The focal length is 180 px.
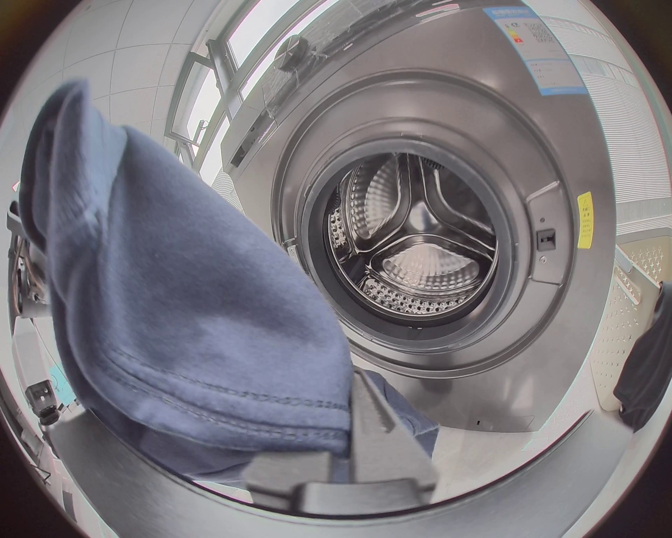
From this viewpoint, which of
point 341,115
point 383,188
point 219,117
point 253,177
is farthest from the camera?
point 219,117

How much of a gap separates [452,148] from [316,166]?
0.176 metres

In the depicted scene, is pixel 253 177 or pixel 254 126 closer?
pixel 254 126

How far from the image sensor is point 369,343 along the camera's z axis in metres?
0.345

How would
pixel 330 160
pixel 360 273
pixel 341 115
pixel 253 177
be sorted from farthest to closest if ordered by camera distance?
pixel 360 273
pixel 253 177
pixel 330 160
pixel 341 115

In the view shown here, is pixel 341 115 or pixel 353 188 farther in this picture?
pixel 353 188

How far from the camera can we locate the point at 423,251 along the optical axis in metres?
0.489

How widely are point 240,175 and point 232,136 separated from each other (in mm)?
88

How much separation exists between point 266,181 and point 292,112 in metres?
0.132

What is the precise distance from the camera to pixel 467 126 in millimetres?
122

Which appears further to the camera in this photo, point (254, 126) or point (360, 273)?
point (360, 273)

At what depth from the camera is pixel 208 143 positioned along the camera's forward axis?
1.608 metres

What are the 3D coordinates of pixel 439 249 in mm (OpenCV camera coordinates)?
(282, -53, 457)

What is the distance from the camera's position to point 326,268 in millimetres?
361

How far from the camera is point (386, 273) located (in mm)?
580

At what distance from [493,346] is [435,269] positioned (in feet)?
1.014

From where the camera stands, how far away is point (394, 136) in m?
0.165

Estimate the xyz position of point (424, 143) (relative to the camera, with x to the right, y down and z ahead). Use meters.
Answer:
(0.089, -0.128, 0.151)

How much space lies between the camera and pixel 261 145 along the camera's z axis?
265 millimetres

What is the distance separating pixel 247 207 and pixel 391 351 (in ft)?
1.392

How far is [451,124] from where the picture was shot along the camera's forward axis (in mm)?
130

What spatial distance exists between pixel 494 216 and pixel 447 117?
0.361 feet

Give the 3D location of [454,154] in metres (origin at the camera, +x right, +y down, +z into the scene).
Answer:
(0.117, -0.113, 0.141)
